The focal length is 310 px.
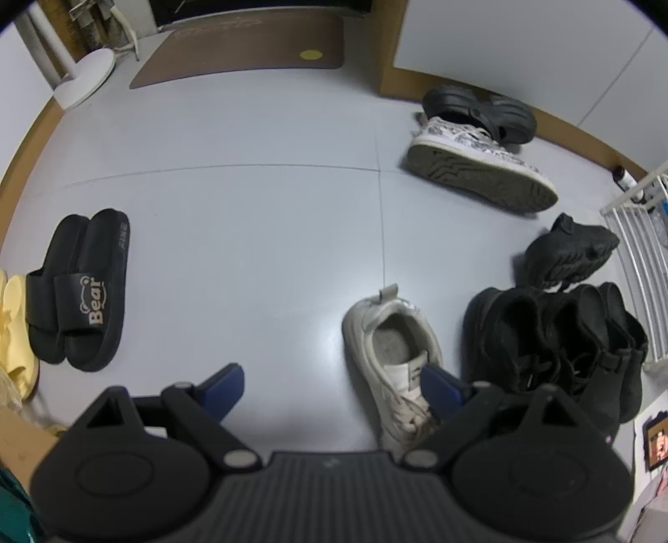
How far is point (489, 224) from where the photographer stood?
1.601 ft

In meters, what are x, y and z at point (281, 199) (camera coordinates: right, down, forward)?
(-0.080, -0.150, 0.471)

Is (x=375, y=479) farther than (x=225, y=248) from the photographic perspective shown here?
No

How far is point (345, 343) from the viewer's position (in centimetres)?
41.8

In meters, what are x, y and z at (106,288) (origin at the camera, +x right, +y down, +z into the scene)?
(-0.336, -0.007, 0.370)

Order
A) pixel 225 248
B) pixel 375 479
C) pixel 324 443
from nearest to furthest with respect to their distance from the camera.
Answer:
pixel 375 479, pixel 324 443, pixel 225 248

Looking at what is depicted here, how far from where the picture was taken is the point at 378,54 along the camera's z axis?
1.830 feet

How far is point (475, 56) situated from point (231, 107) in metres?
0.499

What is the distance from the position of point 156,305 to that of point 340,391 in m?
0.298

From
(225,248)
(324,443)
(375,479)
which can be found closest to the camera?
(375,479)

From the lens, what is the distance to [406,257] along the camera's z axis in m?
0.458

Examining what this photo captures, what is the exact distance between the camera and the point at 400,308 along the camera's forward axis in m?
0.334

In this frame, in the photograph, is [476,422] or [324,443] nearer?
[476,422]

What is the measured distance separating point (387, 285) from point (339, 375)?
14.7 centimetres

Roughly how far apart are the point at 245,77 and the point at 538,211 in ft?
2.261

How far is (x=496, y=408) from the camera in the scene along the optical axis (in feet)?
0.248

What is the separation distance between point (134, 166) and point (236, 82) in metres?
0.296

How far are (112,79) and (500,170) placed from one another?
1.038 m

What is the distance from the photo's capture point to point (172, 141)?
0.497 meters

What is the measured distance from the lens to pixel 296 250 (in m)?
0.449

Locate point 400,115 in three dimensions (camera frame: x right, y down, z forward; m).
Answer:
(0.141, -0.365, 0.546)

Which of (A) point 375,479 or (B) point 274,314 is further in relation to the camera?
(B) point 274,314

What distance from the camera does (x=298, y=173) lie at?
48.7 cm
